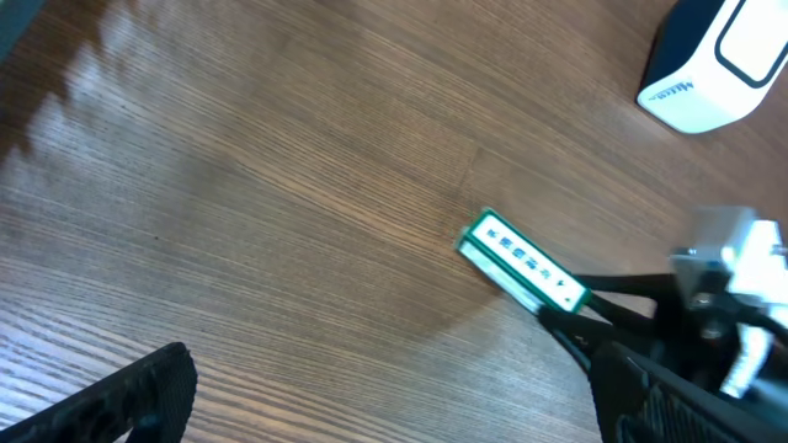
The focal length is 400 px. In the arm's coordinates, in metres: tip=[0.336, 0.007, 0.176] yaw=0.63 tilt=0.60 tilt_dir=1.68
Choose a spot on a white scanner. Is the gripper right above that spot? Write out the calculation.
White scanner: pixel (725, 62)
Going straight down, the gripper lands at: (304, 285)
Gap right in the picture ~ 0.333 m
Gap up in the picture ~ 0.184 m
Picture right, in the arm's axes = (cos(yaw), sin(yaw)) = (cos(0.63), sin(0.63)) = (0.808, 0.589)
Picture up, in the arm's axes = (-sin(yaw), cos(yaw)) = (-0.589, 0.808)
Move = gap right * picture right + gap up * picture up = 0.333 * (0.808, 0.589) + 0.184 * (-0.589, 0.808) = (0.161, 0.345) m
Goal = tip + move = (0.336, 0.007) + (0.161, 0.345) = (0.497, 0.352) m
Distance to move = sqrt(0.161**2 + 0.345**2) = 0.381 m
Lined up (within 0.02 m)? 0.381 >= 0.02, so no
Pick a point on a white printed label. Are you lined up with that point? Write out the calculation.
White printed label: pixel (523, 261)
Going straight down, the gripper lands at: (304, 285)
Gap right in the picture ~ 0.145 m
Gap up in the picture ~ 0.018 m
Picture right, in the arm's axes = (cos(yaw), sin(yaw)) = (cos(0.63), sin(0.63)) = (0.808, 0.589)
Picture up, in the arm's axes = (-sin(yaw), cos(yaw)) = (-0.589, 0.808)
Move = gap right * picture right + gap up * picture up = 0.145 * (0.808, 0.589) + 0.018 * (-0.589, 0.808) = (0.107, 0.100) m
Goal = tip + move = (0.336, 0.007) + (0.107, 0.100) = (0.443, 0.107) m
Distance to move = sqrt(0.107**2 + 0.100**2) = 0.146 m
Lined up (within 0.02 m)? 0.146 >= 0.02, so no
